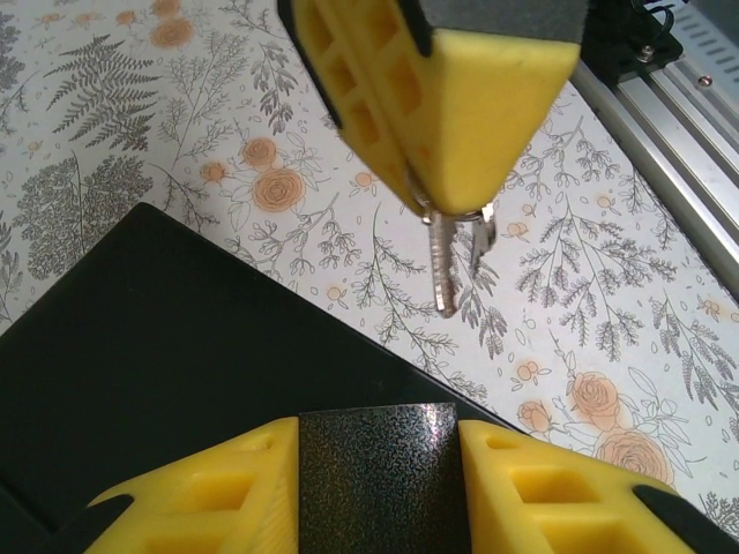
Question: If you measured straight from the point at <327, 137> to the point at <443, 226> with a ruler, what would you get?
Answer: Approximately 0.282 metres.

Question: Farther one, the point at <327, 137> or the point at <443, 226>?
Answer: Looks like the point at <327, 137>.

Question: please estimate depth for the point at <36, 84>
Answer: That's 0.403 metres.

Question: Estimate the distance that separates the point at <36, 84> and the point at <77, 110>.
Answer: roughly 0.058 metres

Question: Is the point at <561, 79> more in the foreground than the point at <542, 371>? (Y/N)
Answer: Y

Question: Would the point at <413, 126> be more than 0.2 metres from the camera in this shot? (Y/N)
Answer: N

